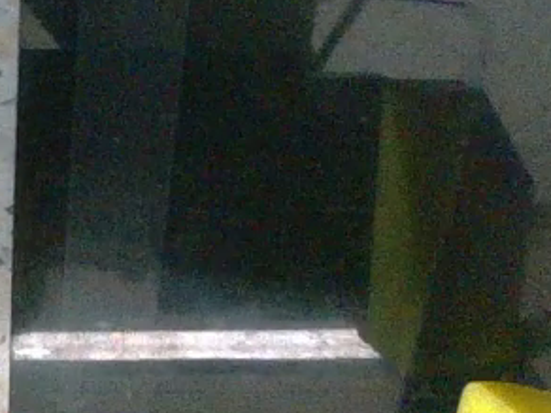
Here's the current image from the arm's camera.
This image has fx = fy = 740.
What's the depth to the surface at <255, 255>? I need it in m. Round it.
about 0.10 metres

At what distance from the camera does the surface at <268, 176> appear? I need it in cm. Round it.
about 9 centimetres

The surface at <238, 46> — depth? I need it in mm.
about 87 millimetres

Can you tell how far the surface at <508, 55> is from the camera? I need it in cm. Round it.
about 9 centimetres

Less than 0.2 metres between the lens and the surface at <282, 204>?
yes

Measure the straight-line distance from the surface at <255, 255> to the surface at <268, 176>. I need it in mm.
about 11 millimetres

